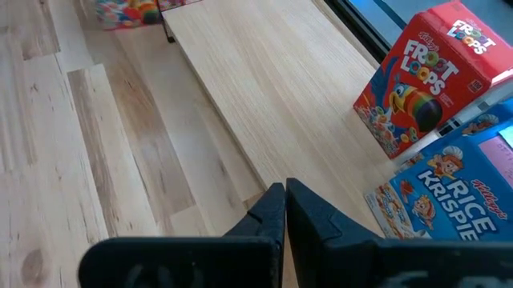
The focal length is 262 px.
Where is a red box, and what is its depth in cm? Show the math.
Pixel: (425, 76)
Edges: (402, 33), (457, 112)
Size in pixels = √((457 - 402)² + (112 - 33)²) = 96 px
Real size ≈ 7.3 cm
Depth = focal length × real size / size in pixels = 262 × 7.3 / 96 = 19.9 cm
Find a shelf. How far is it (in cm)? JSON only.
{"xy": [264, 72], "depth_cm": 30.6}
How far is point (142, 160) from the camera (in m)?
0.290
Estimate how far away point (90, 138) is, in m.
0.296
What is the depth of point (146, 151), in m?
0.295
